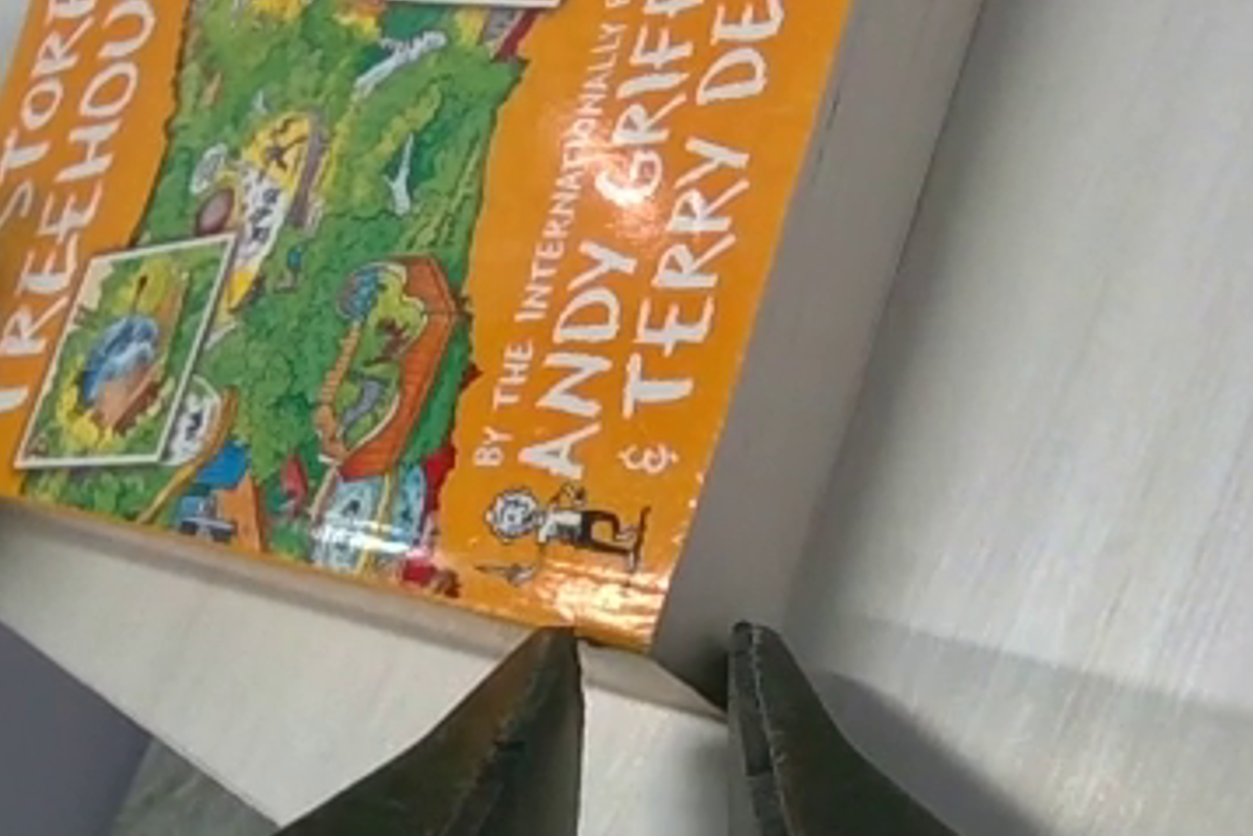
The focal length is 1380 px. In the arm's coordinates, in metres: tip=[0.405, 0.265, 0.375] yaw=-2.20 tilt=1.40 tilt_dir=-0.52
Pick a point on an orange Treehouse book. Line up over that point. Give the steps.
Orange Treehouse book: pixel (348, 253)
Going straight down, the gripper lands at: (649, 660)
Error right in the picture ≈ -0.039 m
Error up in the picture ≈ 0.061 m
Picture right, in the arm's axes = (cos(yaw), sin(yaw)) = (cos(-2.20), sin(-2.20)) = (-0.589, -0.808)
Picture up, in the arm's axes = (-sin(yaw), cos(yaw)) = (0.808, -0.589)
Move = error right * picture right + error up * picture up = -0.039 * (-0.589, -0.808) + 0.061 * (0.808, -0.589) = (0.072, -0.004) m
Target = tip + move = (0.405, 0.265) + (0.072, -0.004) = (0.477, 0.261) m
Length of the move = sqrt(0.072^2 + (-0.004)^2) = 0.072 m
Lined up before the move (within 0.02 m)? 0.072 >= 0.02, so no
